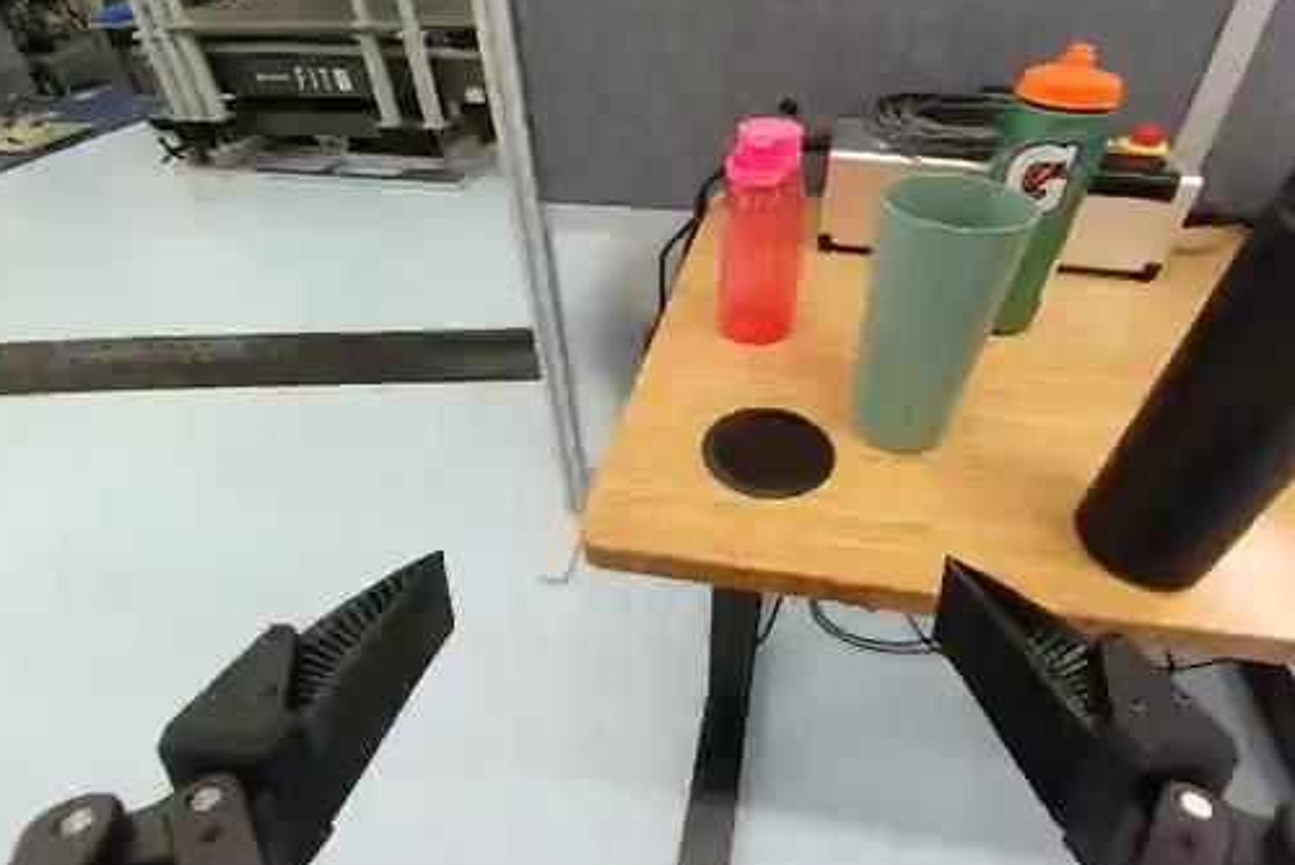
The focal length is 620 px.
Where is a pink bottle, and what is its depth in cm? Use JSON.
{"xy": [759, 229], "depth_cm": 47.8}
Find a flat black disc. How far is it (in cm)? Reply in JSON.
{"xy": [772, 455], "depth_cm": 43.3}
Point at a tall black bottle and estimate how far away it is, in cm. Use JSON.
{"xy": [1259, 383], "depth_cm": 26.6}
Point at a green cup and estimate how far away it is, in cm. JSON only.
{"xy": [940, 313], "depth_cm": 36.0}
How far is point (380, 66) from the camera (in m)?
2.51
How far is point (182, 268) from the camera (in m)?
2.16
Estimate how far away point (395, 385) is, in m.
1.63
